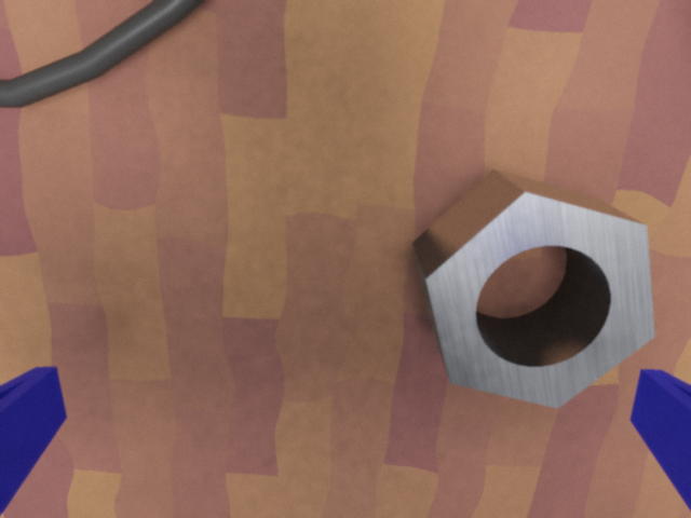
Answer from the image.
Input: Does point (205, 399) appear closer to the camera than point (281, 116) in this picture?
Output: no
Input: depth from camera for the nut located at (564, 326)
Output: ~0.109 metres
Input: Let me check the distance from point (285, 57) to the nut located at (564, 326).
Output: ~0.076 metres
